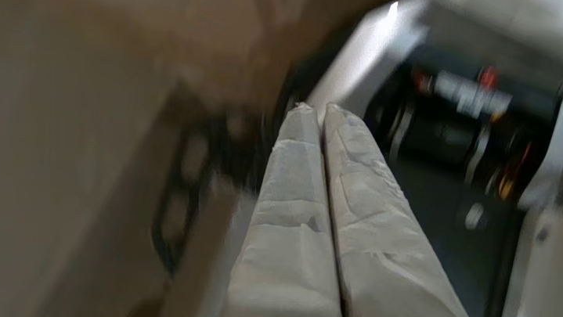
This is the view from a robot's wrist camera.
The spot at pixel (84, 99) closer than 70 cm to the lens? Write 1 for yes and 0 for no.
0

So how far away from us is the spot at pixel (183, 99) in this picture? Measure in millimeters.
The spot at pixel (183, 99) sits about 1036 mm away.

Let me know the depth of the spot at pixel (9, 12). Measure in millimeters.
987 mm or so.

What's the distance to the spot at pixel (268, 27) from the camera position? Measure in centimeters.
I'd say 102.3 cm.

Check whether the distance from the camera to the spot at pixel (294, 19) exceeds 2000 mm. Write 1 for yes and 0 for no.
0

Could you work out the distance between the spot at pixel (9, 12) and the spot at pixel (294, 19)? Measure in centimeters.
Looks like 56.3 cm.

